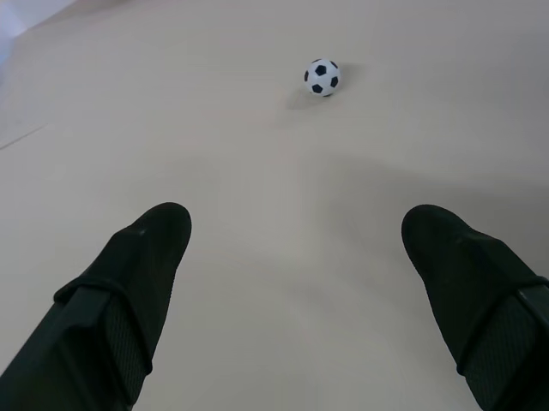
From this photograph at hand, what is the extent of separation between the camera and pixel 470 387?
0.235 feet

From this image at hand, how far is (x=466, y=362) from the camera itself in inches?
2.85

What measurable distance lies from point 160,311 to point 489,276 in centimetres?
7.1

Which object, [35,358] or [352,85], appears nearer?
[35,358]

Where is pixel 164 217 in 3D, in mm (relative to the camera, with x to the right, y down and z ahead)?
(-30, 3, 91)

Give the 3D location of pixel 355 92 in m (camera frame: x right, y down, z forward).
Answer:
(0.051, -0.073, 0.213)

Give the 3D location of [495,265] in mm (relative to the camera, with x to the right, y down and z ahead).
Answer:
(44, 12, 67)

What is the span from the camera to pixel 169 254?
8.7 cm

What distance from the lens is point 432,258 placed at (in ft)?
0.284

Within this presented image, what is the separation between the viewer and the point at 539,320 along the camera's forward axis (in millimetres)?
57

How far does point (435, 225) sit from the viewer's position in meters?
0.087

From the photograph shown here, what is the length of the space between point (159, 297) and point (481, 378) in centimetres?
7.1

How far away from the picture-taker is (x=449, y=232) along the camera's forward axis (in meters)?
0.081

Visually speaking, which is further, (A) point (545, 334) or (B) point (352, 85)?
(B) point (352, 85)

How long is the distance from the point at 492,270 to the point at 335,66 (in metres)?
0.196

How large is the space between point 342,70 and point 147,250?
20.1 cm

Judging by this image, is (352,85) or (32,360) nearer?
(32,360)

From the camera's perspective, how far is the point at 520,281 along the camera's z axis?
0.063 m

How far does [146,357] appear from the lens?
7.0 cm

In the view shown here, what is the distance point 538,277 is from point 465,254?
1.3 centimetres

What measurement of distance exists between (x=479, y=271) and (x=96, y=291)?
76 millimetres
